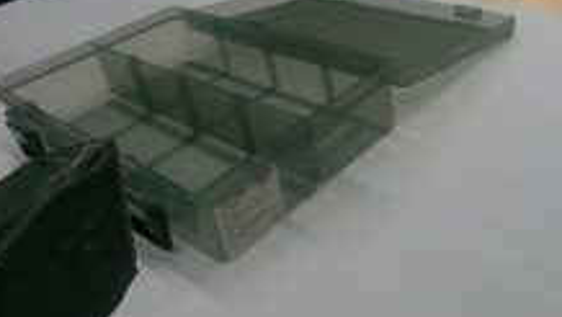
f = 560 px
Between pixel column 210, row 101 and pixel column 290, row 161, the object deeper in the scene is pixel column 210, row 101.
The direct distance between pixel column 447, row 248 and pixel column 295, row 163 works out to eight centimetres.
The segment joining pixel column 114, row 271 and pixel column 210, row 101 has a length of twenty-three centimetres.
In the real scene, pixel column 393, row 124 and pixel column 290, row 161 are separated by eight centimetres, point to point.
Along the optical axis, pixel column 393, row 124 is offset behind pixel column 295, row 163 by five centimetres.
